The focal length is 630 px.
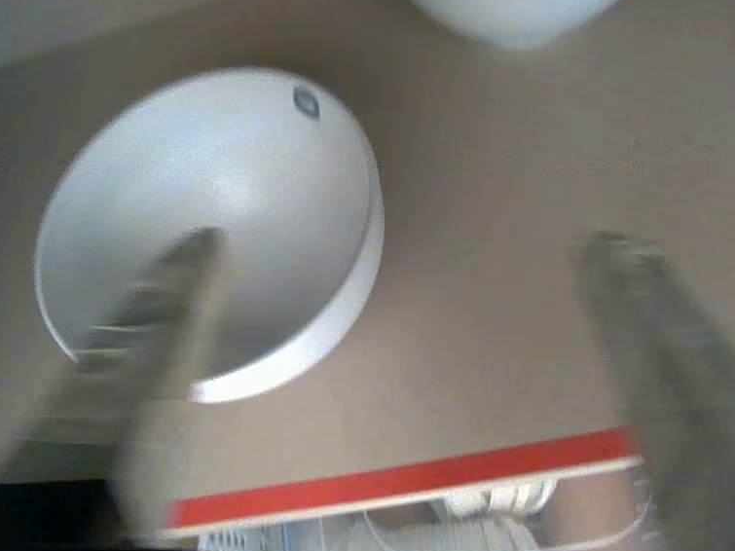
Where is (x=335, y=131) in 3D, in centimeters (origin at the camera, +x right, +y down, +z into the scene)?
(-1.1, -5.0, 21.8)

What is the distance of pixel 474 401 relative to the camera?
0.720ft

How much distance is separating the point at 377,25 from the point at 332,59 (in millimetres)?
28

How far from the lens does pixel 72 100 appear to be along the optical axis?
13.27 inches

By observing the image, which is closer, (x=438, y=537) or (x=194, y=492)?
(x=194, y=492)

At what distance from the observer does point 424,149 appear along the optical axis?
27.2 centimetres

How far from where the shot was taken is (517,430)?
0.693 ft

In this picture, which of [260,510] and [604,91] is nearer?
[260,510]

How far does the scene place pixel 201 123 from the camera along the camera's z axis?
0.240m

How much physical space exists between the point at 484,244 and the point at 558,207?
0.032 meters

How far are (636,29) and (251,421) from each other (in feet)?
0.756

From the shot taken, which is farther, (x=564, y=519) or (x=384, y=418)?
(x=564, y=519)

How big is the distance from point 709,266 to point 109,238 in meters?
0.218

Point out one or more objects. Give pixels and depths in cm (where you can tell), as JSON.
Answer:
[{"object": "red-edged shelf", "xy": [510, 459], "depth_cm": 20.7}, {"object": "dish", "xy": [207, 219]}]

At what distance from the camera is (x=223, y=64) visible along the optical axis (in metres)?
0.323

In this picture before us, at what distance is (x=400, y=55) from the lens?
298mm

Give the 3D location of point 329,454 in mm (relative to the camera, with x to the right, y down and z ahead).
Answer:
(-14, 64, 223)

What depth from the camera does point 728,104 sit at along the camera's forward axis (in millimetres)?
244
